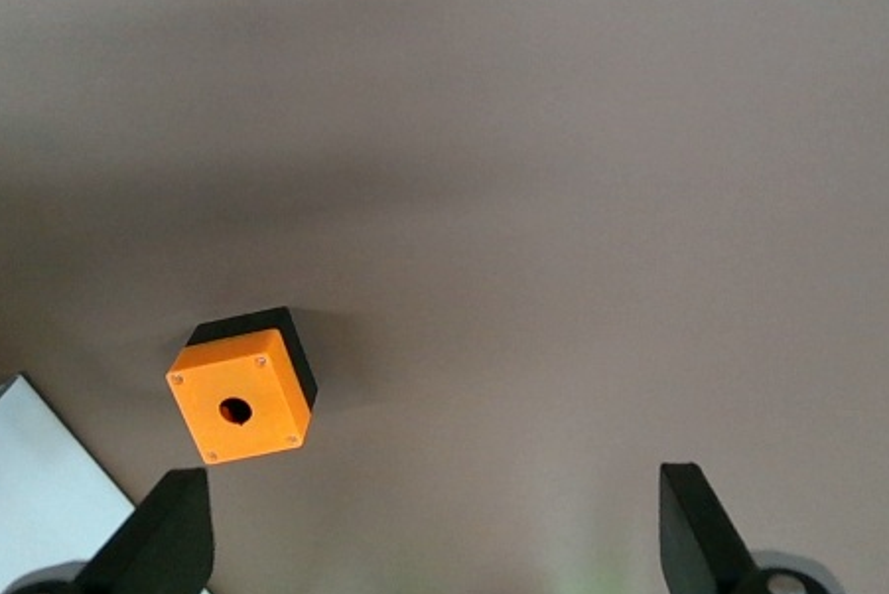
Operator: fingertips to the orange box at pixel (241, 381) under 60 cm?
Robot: yes
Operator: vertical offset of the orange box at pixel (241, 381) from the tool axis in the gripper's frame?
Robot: down: 10.0 cm
